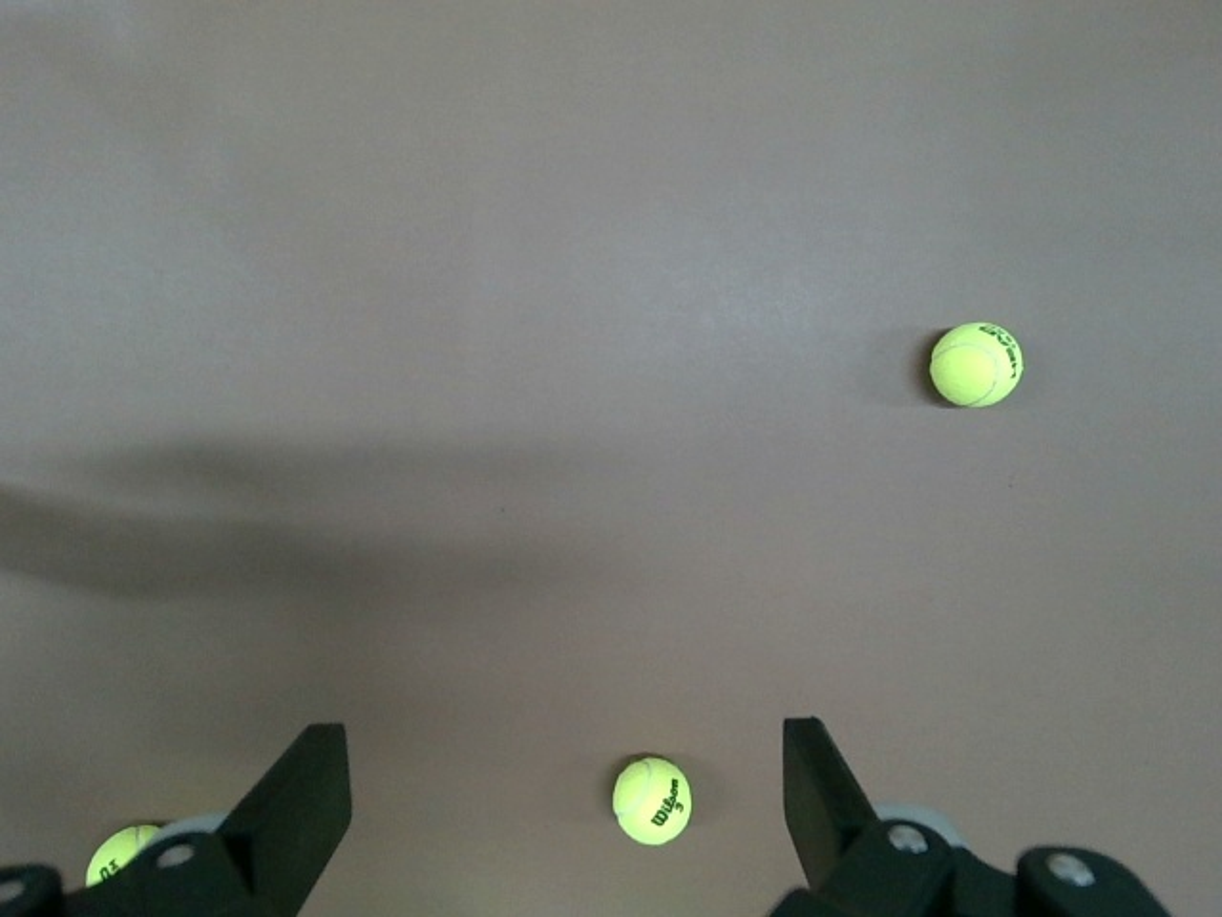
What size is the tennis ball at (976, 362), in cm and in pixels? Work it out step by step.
True span ~ 6.3 cm
Opposite edges: (976, 323), (976, 405)
Span in the image = 405 - 323 = 82 px
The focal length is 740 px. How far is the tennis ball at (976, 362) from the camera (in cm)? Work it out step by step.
Depth = focal length * true span / span in the image = 740 * 6.3 / 82 = 56.9 cm
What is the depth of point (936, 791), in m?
0.667
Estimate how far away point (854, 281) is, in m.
0.601
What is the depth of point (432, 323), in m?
0.607
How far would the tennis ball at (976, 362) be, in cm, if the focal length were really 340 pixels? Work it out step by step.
Depth = focal length * true span / span in the image = 340 * 6.3 / 82 = 26.1 cm
